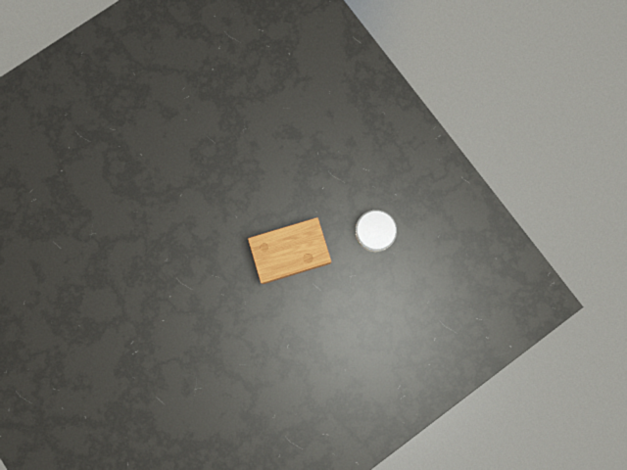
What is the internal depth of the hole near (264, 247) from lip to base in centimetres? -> 1 centimetre
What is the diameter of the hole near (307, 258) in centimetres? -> 2 centimetres
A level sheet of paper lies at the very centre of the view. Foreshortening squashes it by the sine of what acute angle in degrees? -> 82°
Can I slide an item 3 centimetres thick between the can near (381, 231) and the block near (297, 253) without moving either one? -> yes
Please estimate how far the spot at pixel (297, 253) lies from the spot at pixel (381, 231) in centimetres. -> 18 centimetres
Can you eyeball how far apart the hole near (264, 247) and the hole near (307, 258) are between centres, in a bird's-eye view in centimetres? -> 9 centimetres
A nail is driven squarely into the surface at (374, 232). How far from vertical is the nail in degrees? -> 0°
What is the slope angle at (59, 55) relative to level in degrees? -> 0°
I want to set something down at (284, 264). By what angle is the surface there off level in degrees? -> 0°
